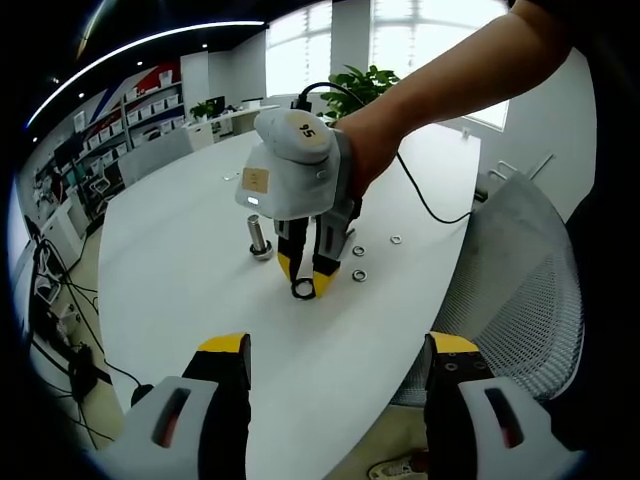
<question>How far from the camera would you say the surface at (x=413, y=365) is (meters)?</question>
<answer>0.190 m, roughly.</answer>
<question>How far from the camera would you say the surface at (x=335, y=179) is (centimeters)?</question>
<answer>Depth: 14.7 cm.</answer>
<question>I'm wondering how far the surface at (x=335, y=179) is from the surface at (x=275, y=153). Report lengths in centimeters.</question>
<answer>roughly 5.0 cm</answer>
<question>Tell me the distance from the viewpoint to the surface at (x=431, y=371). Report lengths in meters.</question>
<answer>It's 0.078 m away.</answer>
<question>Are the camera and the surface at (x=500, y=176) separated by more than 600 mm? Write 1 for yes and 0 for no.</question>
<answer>1</answer>
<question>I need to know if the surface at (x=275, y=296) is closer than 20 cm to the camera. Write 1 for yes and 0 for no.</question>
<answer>0</answer>
